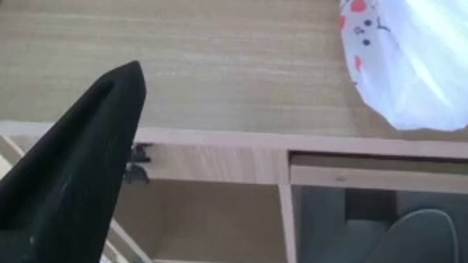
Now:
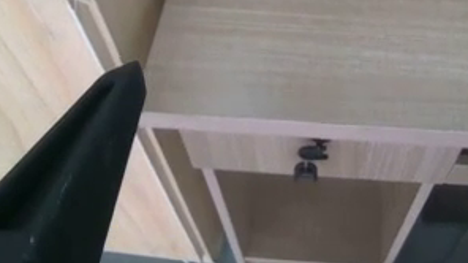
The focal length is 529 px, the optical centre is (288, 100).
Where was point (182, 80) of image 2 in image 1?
out of view
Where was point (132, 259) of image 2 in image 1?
out of view
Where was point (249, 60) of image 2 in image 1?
[67, 65]
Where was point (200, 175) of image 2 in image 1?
hidden
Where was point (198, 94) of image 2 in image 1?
[10, 100]
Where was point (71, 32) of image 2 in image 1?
out of view
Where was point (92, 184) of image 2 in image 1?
on the gripper
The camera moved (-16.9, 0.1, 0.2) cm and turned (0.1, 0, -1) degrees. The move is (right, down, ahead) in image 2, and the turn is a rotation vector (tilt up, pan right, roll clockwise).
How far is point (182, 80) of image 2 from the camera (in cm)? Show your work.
In image 1: out of view, so can't triangulate
Estimated depth ≈ 48.2 cm
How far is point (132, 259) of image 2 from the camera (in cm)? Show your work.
In image 1: out of view, so can't triangulate
Estimated depth ≈ 107.1 cm
